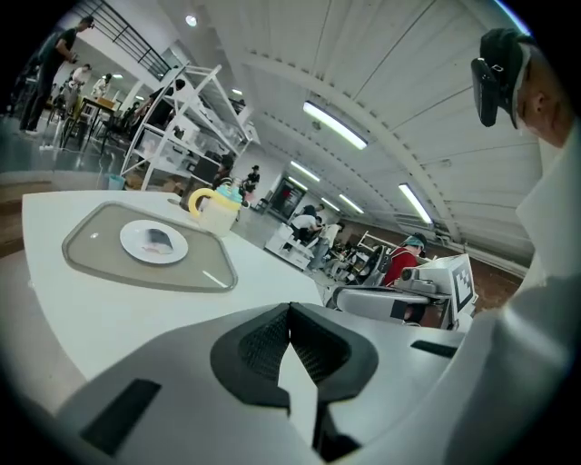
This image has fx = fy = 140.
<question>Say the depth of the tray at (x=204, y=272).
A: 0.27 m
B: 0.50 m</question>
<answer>A</answer>
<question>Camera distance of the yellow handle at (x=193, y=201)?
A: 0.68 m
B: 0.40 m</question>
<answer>B</answer>
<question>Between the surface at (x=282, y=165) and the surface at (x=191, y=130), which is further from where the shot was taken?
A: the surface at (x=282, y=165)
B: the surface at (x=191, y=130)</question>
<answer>A</answer>
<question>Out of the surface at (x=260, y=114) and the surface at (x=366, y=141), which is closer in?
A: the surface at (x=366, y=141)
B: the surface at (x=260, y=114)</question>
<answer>A</answer>
